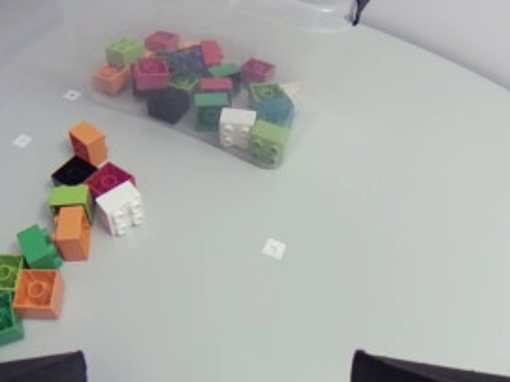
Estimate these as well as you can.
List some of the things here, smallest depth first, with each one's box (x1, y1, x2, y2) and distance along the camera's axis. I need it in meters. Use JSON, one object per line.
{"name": "green toy block", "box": [17, 226, 62, 269], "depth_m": 0.298}
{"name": "orange toy block", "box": [11, 269, 64, 320], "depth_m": 0.301}
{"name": "orange toy block", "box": [51, 205, 90, 262], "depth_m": 0.307}
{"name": "red toy block", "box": [145, 30, 179, 51], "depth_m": 0.319}
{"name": "white toy block", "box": [96, 181, 145, 237], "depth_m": 0.325}
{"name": "green toy block", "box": [49, 184, 94, 224], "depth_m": 0.327}
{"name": "green toy block", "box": [105, 38, 145, 68], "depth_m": 0.351}
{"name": "red toy block", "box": [87, 162, 135, 198], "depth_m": 0.351}
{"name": "green toy block", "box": [250, 120, 290, 167], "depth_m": 0.359}
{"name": "orange toy block", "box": [70, 122, 107, 166], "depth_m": 0.360}
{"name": "white toy block", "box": [218, 107, 256, 149], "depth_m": 0.363}
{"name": "red toy block", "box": [92, 64, 130, 96], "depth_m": 0.392}

